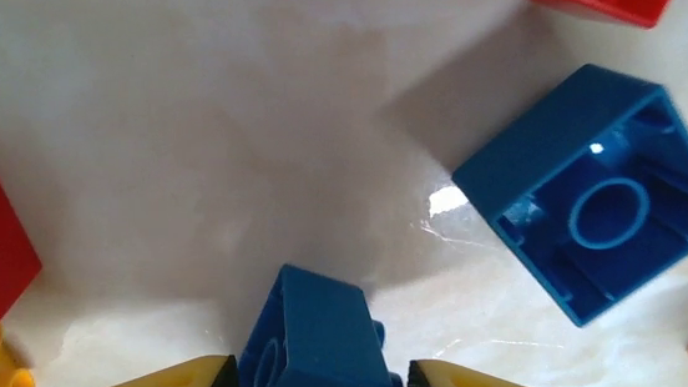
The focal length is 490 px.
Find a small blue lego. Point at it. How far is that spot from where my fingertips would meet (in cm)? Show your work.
Where the fingertips would meet: at (323, 381), depth: about 9.4 cm
Small blue lego: at (597, 189), depth: about 7.8 cm
Forward = object depth - fingertip depth = 7.8 - 9.4 = -1.6 cm
Right of the fingertips: about 4.4 cm
Down from the fingertips: about -3.6 cm
Total distance = sqrt(forward^2 + right^2 + down^2) = sqrt((-1.6)^2 + 4.4^2 + (-3.6)^2) = 5.9 cm
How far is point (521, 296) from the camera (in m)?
0.114
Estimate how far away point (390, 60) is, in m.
0.088
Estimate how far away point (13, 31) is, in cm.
8.1
